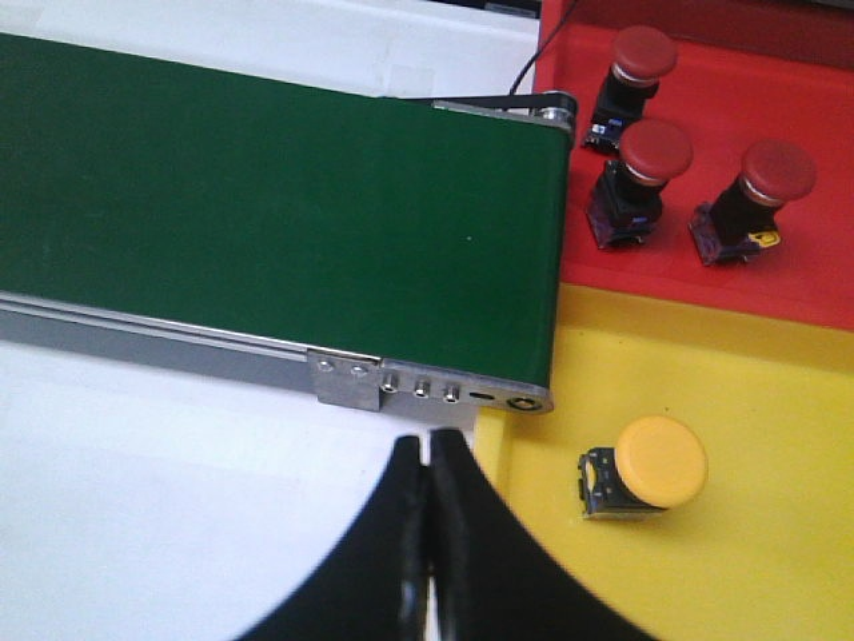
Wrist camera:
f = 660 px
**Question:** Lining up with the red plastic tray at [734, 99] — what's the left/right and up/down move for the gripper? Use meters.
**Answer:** right by 0.212, up by 0.043

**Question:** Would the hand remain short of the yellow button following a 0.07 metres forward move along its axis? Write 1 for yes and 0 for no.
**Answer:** 1

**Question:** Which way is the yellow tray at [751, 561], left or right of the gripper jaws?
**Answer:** right

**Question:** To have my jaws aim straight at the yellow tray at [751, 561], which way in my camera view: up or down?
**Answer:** down

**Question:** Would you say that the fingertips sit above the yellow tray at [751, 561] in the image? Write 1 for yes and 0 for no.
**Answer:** 1

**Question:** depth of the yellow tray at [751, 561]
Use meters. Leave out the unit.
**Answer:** 0.328

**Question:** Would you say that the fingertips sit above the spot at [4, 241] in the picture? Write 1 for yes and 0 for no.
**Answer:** 0

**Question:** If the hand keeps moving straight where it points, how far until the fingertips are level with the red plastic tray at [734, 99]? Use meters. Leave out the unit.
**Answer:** 0.389

